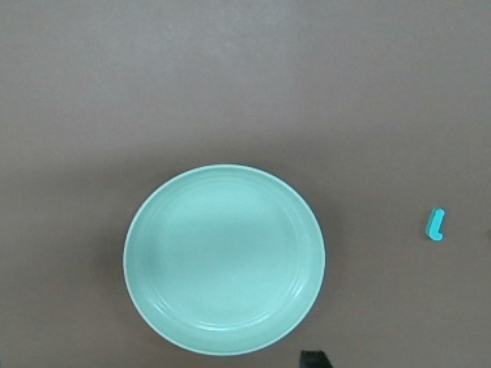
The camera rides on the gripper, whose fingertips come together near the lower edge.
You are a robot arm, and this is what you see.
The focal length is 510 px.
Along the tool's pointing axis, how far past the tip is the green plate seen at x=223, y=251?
13.7 in
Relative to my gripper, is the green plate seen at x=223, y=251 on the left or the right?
right
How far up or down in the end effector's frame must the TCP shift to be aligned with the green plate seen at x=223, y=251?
1.9 in down
